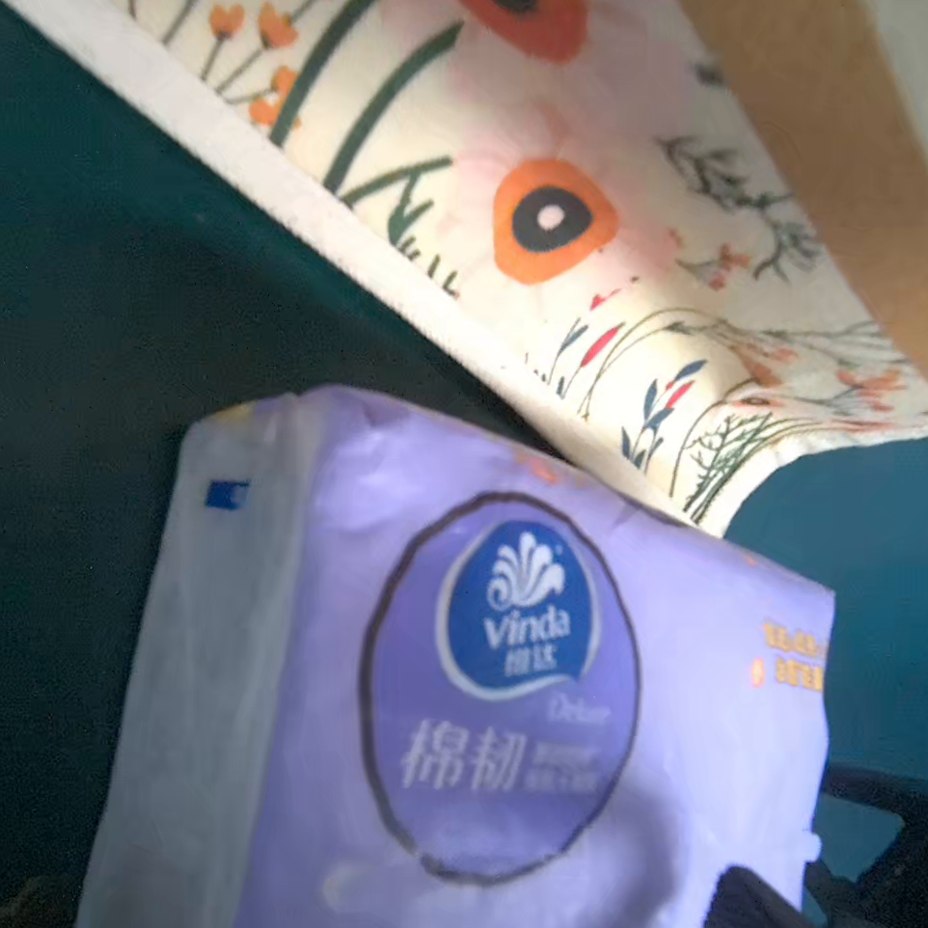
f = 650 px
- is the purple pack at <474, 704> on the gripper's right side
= yep
